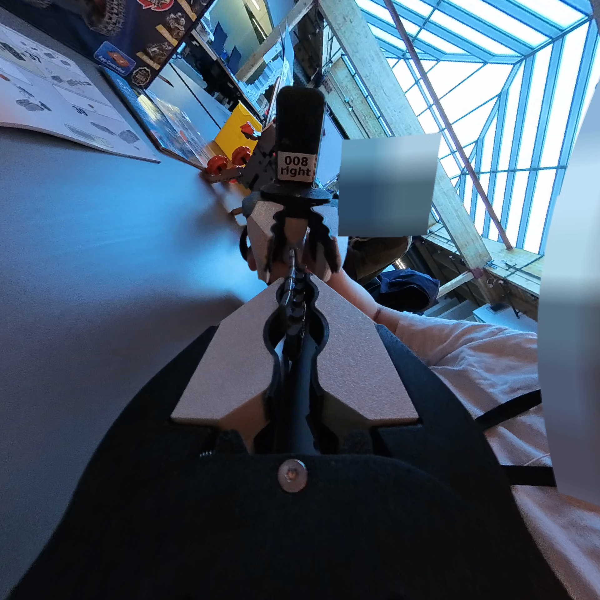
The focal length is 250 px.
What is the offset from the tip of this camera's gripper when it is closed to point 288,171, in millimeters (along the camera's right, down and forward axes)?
(-11, -121, 112)

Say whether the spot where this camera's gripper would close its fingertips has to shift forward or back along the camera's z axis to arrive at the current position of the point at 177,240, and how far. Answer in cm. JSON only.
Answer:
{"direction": "forward", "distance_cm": 9.3}

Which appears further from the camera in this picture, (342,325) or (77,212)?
(77,212)

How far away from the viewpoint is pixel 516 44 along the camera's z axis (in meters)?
4.750

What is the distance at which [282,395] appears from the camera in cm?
23.4

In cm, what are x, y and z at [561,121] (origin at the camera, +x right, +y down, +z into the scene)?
(482.5, -330.1, 465.2)

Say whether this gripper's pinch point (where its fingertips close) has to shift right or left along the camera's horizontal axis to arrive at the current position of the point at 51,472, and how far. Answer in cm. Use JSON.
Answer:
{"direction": "left", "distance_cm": 9.2}

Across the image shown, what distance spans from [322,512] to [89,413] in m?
0.121

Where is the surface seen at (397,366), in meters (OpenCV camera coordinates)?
(0.030, 0.021, 0.079)

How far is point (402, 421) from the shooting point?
0.209 ft

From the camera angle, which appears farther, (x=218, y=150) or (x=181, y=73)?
(x=181, y=73)

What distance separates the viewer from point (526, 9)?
4.196 meters

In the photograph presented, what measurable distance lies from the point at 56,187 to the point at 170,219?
0.311 ft

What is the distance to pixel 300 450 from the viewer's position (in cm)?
18.4

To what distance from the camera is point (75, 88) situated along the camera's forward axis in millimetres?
249

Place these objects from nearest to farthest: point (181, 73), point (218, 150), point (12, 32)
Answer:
point (12, 32) < point (218, 150) < point (181, 73)

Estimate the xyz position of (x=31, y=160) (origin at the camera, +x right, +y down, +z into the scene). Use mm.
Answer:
(-174, -91, 164)

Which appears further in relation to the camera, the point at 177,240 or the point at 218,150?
the point at 218,150

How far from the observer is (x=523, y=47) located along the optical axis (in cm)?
473.3

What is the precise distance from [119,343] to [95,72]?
0.379 metres

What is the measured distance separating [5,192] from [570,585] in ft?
1.450

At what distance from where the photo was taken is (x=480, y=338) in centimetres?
38.7

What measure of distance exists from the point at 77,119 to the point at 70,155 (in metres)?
0.058

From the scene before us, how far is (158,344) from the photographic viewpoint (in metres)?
0.162

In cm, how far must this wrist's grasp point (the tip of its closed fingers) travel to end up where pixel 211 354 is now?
8.2

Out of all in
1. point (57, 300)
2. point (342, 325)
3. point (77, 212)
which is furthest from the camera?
point (77, 212)

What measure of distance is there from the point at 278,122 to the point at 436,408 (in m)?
0.257
